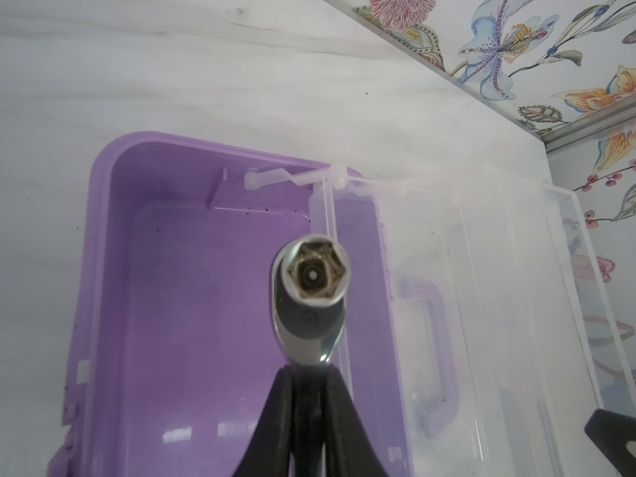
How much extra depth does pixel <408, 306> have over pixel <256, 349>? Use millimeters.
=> 82
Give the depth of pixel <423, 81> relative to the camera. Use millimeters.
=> 376
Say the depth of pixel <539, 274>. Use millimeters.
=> 420
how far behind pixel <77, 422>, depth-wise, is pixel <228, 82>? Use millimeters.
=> 135
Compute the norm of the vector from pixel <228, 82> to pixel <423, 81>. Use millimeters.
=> 283
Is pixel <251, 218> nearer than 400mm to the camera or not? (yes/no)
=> yes
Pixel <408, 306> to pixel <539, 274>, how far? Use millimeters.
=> 286
